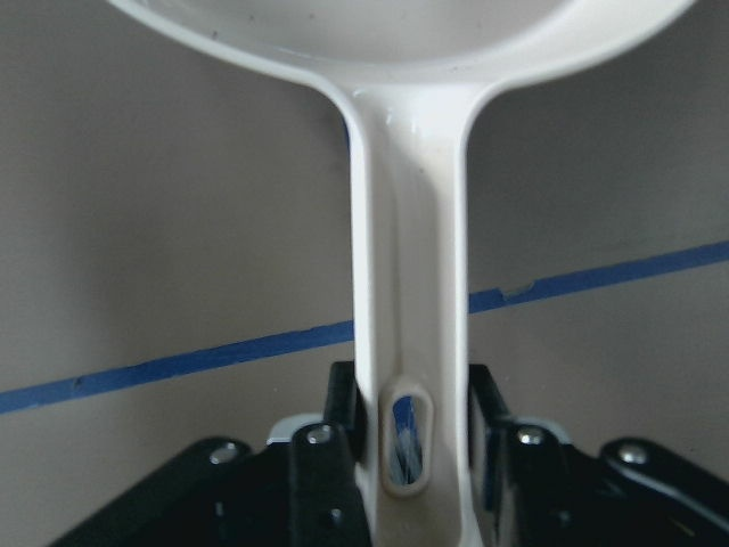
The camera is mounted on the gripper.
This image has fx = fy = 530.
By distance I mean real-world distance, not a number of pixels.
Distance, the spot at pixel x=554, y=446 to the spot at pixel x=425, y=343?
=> about 5.3 centimetres
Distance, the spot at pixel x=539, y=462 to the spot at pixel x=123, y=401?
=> about 18.8 centimetres
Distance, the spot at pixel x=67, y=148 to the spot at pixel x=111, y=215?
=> about 3.0 centimetres
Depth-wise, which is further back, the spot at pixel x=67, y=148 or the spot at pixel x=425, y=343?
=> the spot at pixel x=67, y=148
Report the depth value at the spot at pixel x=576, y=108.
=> about 23.0 centimetres
